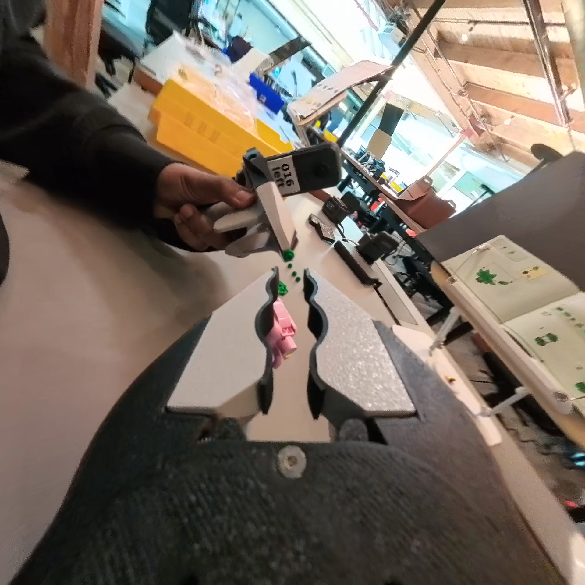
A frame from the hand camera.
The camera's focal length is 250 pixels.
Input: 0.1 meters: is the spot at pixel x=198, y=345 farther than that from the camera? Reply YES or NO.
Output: NO.
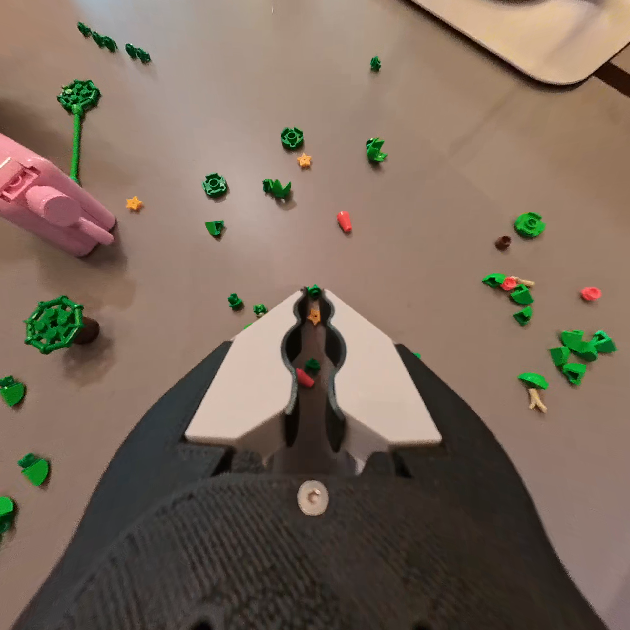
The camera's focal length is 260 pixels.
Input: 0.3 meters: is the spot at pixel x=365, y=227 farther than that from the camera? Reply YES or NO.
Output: NO.
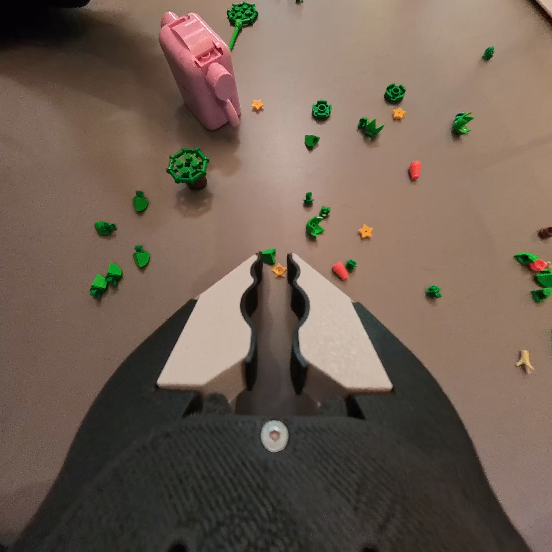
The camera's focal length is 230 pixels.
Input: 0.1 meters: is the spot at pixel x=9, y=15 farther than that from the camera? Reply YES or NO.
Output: YES.
